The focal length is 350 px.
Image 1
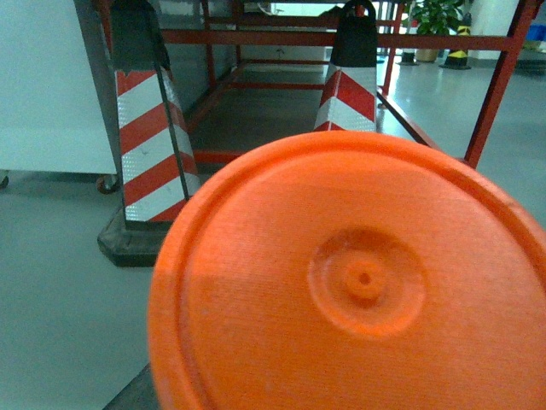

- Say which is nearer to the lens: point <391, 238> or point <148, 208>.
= point <391, 238>
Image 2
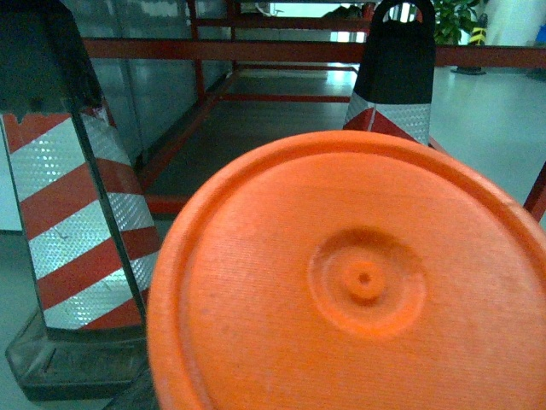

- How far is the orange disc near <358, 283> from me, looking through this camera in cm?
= 6.9
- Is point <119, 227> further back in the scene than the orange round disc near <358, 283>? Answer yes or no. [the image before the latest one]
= Yes
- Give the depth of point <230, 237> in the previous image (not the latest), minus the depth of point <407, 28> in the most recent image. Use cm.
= -42.3
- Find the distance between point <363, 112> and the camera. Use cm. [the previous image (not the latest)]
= 90.9
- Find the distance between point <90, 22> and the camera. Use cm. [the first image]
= 109.1
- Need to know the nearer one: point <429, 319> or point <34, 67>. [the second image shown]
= point <429, 319>
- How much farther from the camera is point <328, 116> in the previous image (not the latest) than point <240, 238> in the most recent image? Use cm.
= 83.6
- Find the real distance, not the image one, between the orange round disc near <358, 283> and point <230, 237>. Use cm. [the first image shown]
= 3.1
